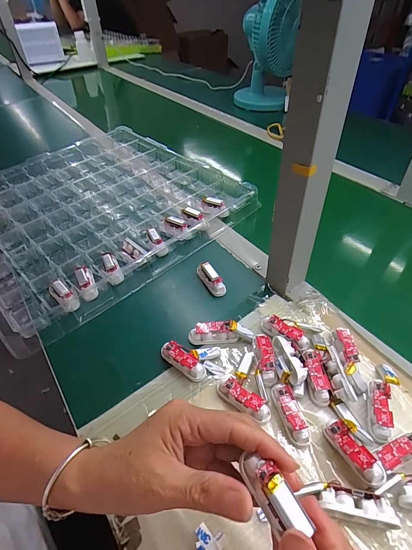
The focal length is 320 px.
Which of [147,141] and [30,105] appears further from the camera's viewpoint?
[30,105]

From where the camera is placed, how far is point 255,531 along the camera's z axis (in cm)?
26.3

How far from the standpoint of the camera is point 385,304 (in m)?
0.807

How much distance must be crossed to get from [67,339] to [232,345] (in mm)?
213

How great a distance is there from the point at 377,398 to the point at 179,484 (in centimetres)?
22.7

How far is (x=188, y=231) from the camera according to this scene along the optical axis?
0.525 meters

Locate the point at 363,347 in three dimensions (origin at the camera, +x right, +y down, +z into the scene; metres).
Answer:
(0.190, 0.087, 0.380)

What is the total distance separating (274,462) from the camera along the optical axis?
0.200m

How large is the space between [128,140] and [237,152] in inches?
19.01

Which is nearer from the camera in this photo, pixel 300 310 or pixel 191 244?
pixel 300 310

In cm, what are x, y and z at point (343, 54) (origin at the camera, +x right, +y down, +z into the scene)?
(11.2, -17.9, 25.7)

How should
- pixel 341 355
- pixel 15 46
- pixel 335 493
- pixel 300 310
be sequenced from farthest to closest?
pixel 15 46, pixel 300 310, pixel 341 355, pixel 335 493

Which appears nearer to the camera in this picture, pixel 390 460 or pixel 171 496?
pixel 171 496

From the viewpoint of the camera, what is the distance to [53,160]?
74.8 centimetres

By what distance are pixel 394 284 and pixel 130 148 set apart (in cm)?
72.7

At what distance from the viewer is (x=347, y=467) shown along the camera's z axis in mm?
295

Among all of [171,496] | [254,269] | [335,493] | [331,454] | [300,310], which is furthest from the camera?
[254,269]

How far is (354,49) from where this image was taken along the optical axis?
0.860ft

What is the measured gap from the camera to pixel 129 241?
507 mm

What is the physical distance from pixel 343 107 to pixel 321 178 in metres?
0.067

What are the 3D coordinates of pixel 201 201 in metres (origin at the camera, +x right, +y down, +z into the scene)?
(-0.008, -0.135, 0.579)

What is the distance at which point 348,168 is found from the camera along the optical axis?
0.648 metres

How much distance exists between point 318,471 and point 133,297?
305 mm
